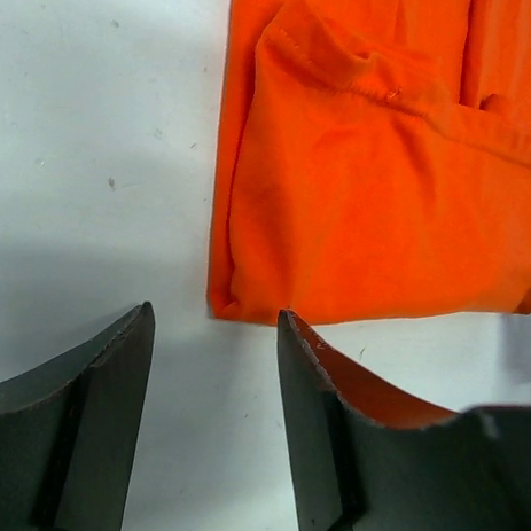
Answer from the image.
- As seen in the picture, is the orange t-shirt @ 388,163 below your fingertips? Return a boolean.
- False.
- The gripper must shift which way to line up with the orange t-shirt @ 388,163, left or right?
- Right.
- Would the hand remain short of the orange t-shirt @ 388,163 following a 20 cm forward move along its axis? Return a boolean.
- False
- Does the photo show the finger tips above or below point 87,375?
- Above.
